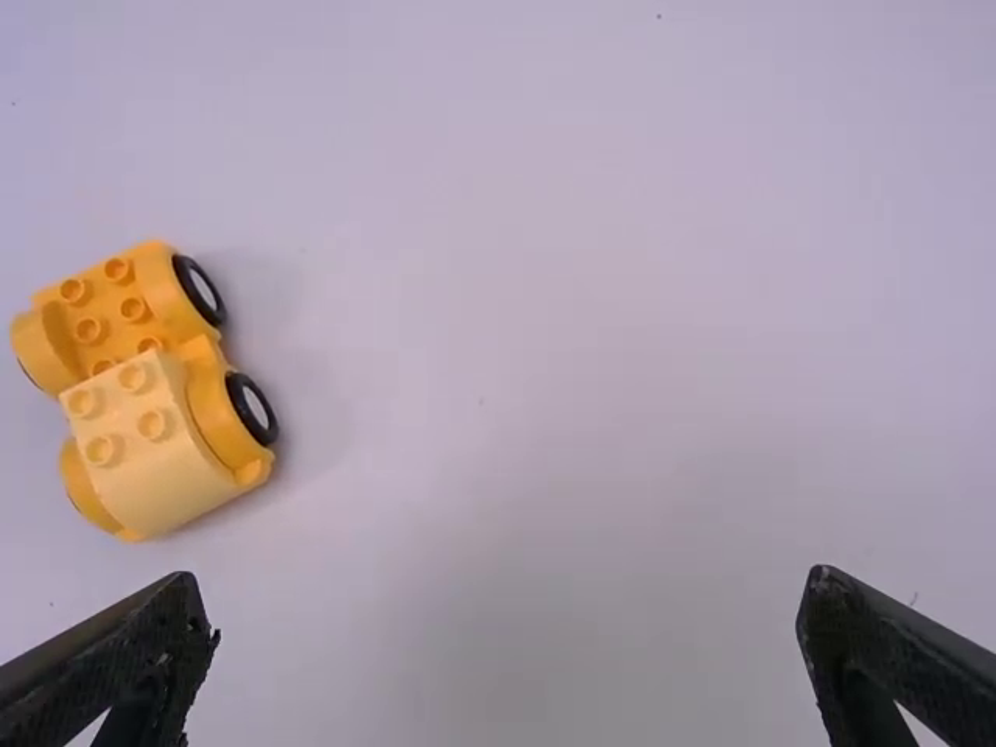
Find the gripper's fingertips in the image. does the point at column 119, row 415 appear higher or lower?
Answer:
The point at column 119, row 415 is higher in the image.
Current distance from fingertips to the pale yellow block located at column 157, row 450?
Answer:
It's 131 millimeters.
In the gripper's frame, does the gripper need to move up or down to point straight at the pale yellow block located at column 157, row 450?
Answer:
It's down in the gripper's frame.
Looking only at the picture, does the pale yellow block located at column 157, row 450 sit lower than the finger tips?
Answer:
No.
